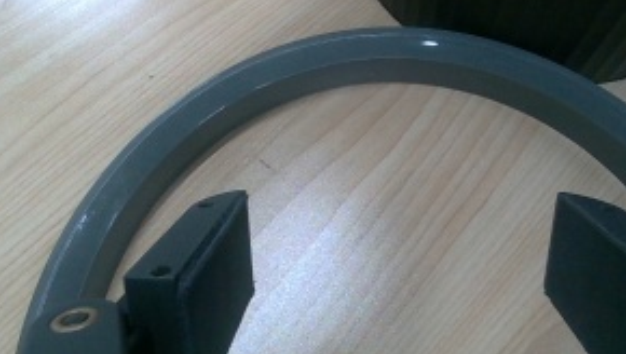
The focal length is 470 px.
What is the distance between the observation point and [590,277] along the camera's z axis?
0.276 ft

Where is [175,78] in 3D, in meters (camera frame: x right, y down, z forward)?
(-0.062, -0.045, 0.226)

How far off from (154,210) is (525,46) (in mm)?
170

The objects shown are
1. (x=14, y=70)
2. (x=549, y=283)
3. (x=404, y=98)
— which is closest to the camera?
(x=549, y=283)

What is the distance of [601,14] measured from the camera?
171 millimetres

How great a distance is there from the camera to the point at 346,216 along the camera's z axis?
0.617ft

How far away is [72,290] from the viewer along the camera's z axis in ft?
0.544

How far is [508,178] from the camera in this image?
0.625 feet

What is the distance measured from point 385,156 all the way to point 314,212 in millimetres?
39

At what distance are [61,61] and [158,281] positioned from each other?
0.201 m

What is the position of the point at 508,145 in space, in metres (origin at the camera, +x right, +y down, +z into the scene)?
(0.085, -0.014, 0.197)

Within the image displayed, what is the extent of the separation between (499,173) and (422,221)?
1.60 inches

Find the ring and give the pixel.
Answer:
(419, 59)

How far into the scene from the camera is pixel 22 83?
23.0 cm

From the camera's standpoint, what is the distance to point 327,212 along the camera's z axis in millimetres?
190

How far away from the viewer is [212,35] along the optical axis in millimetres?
237

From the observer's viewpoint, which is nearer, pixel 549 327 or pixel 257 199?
pixel 549 327

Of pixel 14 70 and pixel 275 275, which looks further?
pixel 14 70
